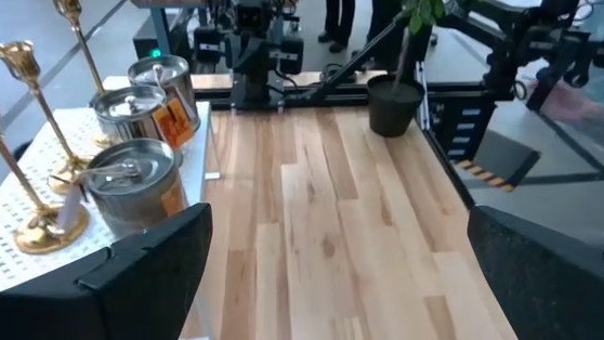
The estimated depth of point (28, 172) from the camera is 17.1 in.
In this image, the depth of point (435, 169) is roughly 26.8 in.
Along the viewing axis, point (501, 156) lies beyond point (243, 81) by 51.7 in.
